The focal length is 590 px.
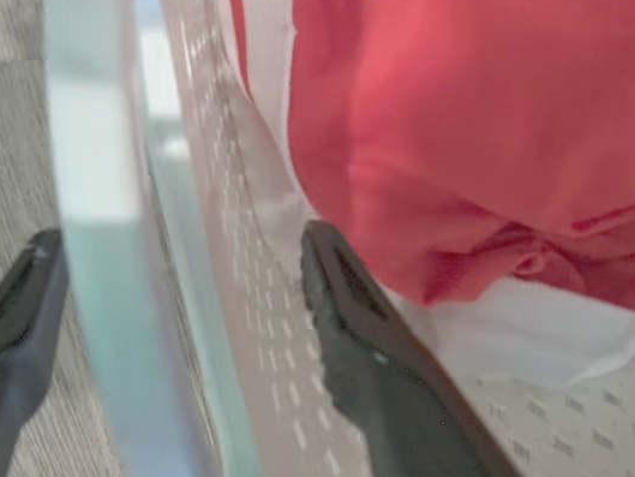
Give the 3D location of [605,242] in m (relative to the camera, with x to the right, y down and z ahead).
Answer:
(0.087, 0.000, 0.200)

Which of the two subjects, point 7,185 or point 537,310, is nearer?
point 537,310

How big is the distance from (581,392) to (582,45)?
10.2 centimetres

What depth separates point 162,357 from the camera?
0.074 meters

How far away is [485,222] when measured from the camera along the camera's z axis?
186 millimetres

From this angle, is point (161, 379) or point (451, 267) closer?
point (161, 379)

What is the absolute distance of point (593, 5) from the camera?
0.533ft

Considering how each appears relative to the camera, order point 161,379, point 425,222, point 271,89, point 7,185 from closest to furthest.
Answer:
point 161,379 < point 271,89 < point 425,222 < point 7,185

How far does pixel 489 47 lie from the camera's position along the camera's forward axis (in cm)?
16.4

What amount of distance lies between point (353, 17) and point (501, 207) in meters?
0.070

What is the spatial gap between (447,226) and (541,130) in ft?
0.122

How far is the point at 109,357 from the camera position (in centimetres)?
7.2

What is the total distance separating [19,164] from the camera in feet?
0.722

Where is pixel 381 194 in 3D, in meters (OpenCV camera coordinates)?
(0.018, -0.013, 0.179)

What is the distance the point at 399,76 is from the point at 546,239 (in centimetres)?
7.1

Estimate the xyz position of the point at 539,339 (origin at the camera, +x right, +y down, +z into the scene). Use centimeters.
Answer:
(6.5, 2.9, 19.4)

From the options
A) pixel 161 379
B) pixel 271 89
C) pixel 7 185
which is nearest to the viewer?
pixel 161 379

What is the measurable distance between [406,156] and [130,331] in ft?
0.386

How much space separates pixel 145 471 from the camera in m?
0.080

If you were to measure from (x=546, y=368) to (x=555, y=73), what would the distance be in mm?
88

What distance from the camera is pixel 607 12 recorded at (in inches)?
6.44

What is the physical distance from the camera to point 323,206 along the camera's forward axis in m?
0.175

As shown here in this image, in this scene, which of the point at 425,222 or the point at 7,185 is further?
the point at 7,185
